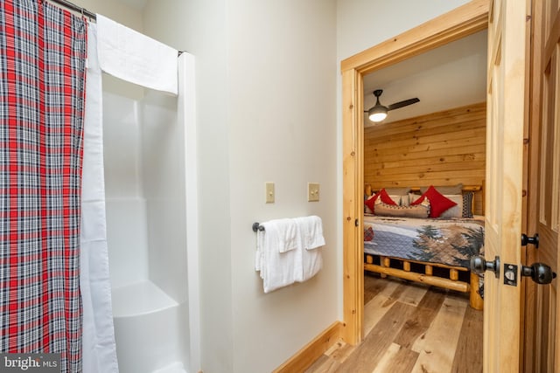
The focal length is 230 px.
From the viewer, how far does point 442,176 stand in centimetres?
395

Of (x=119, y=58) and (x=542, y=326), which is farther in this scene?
(x=119, y=58)

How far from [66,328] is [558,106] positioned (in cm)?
180

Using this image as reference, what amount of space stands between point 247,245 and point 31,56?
114 cm

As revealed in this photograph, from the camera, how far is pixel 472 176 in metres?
3.69

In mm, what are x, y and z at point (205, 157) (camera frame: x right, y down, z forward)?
(-410, -158, 1242)

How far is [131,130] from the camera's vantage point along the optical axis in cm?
186

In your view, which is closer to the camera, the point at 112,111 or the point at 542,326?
the point at 542,326

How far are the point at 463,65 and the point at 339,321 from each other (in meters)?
2.92

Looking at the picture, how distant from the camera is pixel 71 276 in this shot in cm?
90

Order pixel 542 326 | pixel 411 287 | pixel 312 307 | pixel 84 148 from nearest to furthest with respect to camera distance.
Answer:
1. pixel 542 326
2. pixel 84 148
3. pixel 312 307
4. pixel 411 287

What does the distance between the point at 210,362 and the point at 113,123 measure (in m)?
1.80

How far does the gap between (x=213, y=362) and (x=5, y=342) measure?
841 millimetres

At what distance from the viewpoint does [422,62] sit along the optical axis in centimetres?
243

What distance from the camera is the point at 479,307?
216 cm

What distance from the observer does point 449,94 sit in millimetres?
3268

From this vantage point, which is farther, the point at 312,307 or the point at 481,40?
the point at 481,40

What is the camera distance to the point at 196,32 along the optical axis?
1.28 m

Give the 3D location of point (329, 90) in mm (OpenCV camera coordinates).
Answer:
(363, -707, 1667)

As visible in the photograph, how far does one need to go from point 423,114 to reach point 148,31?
4.30m

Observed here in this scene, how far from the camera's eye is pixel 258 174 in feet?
3.98

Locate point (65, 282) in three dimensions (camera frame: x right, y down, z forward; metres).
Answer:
(-0.85, 0.38, 0.89)

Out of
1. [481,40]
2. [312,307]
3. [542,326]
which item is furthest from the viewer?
[481,40]
